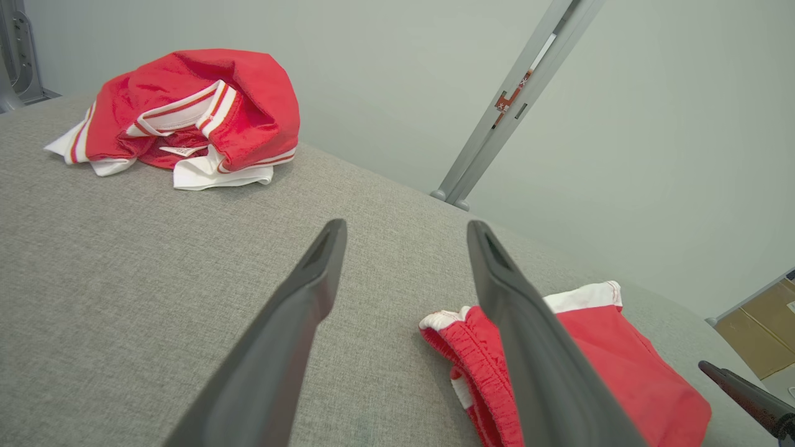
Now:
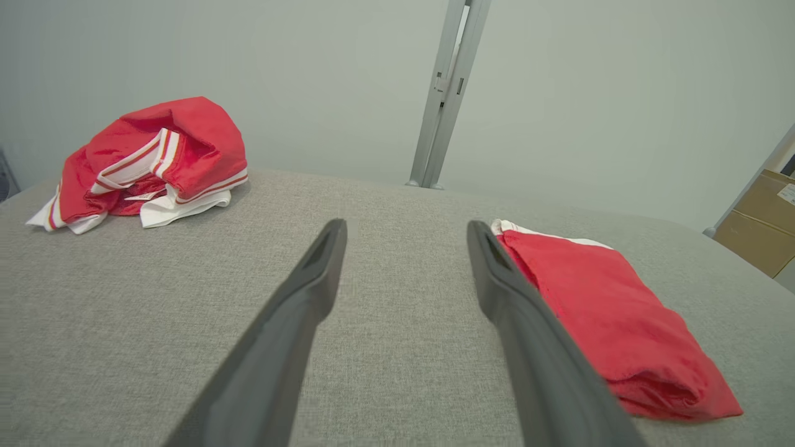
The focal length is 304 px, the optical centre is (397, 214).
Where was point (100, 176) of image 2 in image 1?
[141, 118]
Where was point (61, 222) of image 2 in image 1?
[84, 158]
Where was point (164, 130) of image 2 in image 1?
[221, 82]
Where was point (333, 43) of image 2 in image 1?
[408, 29]
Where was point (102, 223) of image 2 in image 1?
[128, 169]
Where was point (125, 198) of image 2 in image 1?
[160, 147]
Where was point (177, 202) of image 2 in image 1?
[219, 170]
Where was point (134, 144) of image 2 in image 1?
[184, 88]
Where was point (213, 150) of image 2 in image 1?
[271, 123]
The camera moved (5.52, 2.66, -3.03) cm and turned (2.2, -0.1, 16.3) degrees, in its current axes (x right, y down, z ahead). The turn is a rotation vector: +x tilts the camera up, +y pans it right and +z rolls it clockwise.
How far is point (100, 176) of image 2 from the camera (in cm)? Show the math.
In image 1: (141, 118)
Lens distortion: too large to triangulate
Estimated depth ≈ 25.7 cm
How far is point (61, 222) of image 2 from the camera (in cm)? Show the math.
In image 1: (84, 158)
Lens distortion: too large to triangulate
Estimated depth ≈ 25.0 cm
